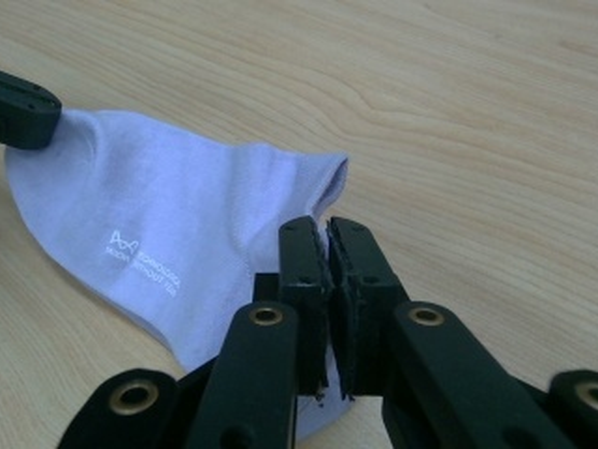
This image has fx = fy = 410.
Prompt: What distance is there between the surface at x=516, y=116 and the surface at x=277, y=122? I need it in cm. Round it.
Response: around 13 centimetres

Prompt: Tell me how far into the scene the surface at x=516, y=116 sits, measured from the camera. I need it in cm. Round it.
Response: around 22 centimetres

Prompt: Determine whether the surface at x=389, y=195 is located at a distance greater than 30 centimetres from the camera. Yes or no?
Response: no

